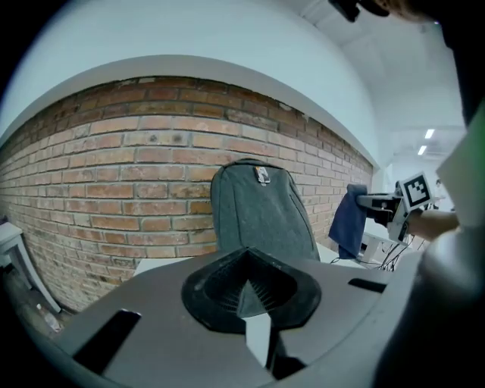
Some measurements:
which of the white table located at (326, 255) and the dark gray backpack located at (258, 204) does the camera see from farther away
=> white table
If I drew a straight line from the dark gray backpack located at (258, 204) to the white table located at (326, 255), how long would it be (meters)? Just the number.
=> 0.431
